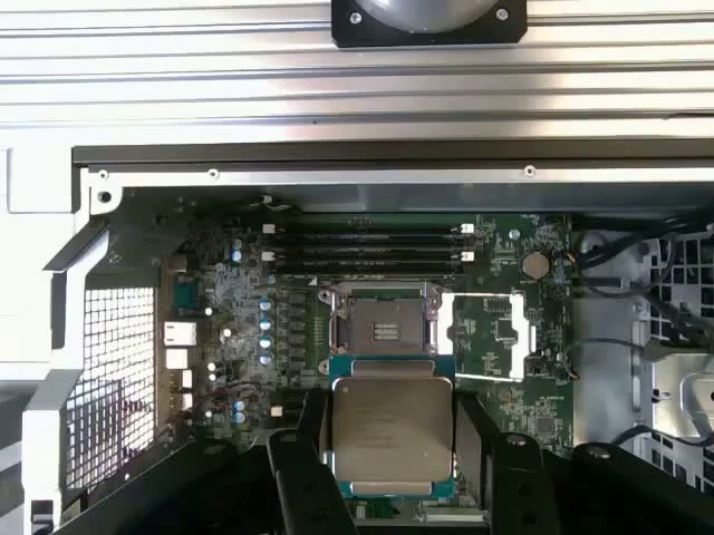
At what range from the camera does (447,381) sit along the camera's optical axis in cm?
15.6

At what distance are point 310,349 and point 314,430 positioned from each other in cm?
22.2

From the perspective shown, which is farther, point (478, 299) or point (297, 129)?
point (297, 129)

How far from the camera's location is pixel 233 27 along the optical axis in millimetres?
369

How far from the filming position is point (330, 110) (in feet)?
1.203

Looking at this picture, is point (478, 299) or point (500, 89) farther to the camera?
point (500, 89)

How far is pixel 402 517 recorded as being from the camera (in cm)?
30.5

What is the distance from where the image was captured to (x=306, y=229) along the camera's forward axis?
0.341m

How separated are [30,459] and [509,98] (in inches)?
15.48

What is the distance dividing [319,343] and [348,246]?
0.078 metres

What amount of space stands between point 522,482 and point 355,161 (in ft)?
0.469

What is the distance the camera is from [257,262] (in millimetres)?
343

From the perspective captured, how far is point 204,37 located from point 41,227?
247mm

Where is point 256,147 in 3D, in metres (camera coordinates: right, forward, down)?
(-0.045, 0.194, -0.055)

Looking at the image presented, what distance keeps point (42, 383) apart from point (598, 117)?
42.1cm

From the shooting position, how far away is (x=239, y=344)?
13.51 inches

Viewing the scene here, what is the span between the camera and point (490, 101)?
1.190 ft

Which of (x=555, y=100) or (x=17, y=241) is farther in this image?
(x=555, y=100)

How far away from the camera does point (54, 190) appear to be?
19.8 cm

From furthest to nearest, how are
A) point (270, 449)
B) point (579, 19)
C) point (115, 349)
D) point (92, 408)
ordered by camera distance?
point (579, 19) → point (115, 349) → point (92, 408) → point (270, 449)

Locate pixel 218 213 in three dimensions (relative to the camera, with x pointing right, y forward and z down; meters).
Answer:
(-0.105, 0.330, -0.044)

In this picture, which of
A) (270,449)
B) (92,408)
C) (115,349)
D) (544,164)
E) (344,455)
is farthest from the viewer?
(115,349)

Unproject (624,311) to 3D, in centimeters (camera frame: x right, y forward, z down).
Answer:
(21.3, 35.0, 3.1)
